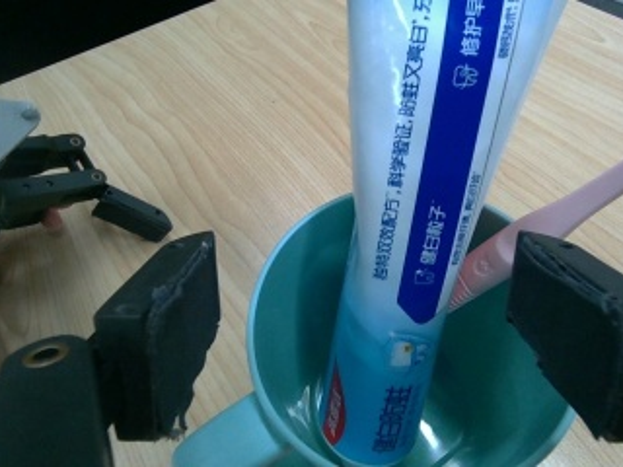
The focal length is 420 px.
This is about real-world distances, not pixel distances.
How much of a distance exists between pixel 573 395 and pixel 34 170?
0.828ft

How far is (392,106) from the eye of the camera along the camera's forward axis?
93mm

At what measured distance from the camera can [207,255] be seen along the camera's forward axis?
0.294ft

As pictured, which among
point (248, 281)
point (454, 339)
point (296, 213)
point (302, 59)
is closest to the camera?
point (454, 339)

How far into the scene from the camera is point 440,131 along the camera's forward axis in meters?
0.092

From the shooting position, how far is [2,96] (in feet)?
1.216

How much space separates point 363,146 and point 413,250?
28 mm

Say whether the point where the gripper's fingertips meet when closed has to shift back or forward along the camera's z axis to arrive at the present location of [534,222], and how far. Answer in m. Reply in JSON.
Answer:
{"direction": "back", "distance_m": 0.020}

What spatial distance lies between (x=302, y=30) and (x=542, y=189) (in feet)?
0.834

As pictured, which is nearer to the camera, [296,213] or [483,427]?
[483,427]

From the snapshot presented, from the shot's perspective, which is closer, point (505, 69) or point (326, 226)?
point (505, 69)

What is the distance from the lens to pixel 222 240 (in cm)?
25.6

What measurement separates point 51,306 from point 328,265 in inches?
7.03

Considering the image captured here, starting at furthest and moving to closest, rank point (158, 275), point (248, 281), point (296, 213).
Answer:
point (296, 213) → point (248, 281) → point (158, 275)

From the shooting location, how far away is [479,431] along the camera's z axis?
6.21 inches

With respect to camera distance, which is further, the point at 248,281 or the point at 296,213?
the point at 296,213

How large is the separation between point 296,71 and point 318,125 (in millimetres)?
72

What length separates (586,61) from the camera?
1.051 feet

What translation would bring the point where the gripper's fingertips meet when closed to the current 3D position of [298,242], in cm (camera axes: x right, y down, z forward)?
(-1.7, -0.4, 2.1)

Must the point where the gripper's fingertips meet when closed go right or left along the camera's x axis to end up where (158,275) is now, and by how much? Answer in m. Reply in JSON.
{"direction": "left", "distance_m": 0.041}

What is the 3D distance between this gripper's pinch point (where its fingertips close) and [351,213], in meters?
0.030

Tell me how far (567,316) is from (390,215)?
0.043 m

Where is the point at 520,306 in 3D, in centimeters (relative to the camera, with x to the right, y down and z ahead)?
(4.4, 1.5, 8.6)

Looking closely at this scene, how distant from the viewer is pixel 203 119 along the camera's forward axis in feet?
1.058

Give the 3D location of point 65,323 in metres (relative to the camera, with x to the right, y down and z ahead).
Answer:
(-0.133, 0.049, 0.234)

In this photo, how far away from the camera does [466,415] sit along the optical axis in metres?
0.168

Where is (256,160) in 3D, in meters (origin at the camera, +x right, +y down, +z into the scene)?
(-0.038, -0.050, 0.291)
